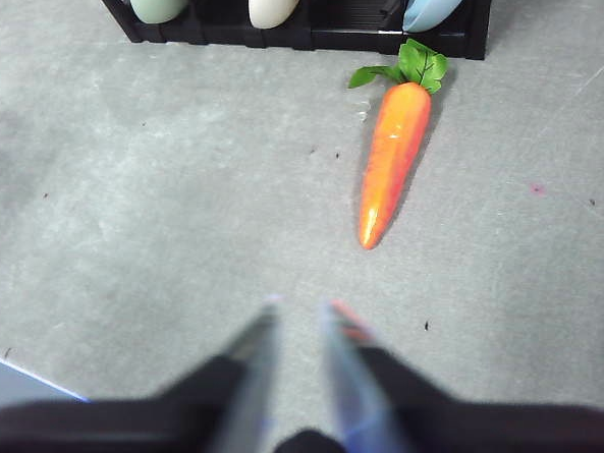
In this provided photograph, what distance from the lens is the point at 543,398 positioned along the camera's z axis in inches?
11.07

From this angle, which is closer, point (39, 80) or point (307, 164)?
point (307, 164)

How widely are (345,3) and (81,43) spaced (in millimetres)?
331

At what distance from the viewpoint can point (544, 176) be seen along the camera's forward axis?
34.5 centimetres

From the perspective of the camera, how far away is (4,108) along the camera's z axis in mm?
547

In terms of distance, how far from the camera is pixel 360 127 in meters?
0.408

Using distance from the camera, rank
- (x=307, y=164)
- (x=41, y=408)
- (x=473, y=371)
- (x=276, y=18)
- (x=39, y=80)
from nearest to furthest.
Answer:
(x=41, y=408) → (x=473, y=371) → (x=307, y=164) → (x=276, y=18) → (x=39, y=80)

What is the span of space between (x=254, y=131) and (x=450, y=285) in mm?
228

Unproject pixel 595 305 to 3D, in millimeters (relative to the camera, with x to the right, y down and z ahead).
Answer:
(189, 51, 297)

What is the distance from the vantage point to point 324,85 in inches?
17.34

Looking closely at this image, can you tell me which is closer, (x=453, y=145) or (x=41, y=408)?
(x=41, y=408)

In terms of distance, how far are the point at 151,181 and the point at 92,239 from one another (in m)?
0.075

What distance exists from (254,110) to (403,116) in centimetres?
15.8

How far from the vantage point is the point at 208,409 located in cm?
6.3

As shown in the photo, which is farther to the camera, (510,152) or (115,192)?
(115,192)

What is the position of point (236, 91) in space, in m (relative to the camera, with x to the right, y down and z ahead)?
(-0.066, -0.138, 0.466)

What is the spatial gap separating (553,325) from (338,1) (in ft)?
1.207

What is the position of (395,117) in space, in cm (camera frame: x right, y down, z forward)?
(7.3, -8.5, 35.8)

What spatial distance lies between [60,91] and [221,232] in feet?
0.995

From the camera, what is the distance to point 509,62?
0.398m

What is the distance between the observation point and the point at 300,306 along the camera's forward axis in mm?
346

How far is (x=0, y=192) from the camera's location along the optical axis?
48.1 centimetres

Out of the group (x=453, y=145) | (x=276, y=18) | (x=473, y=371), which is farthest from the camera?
(x=276, y=18)
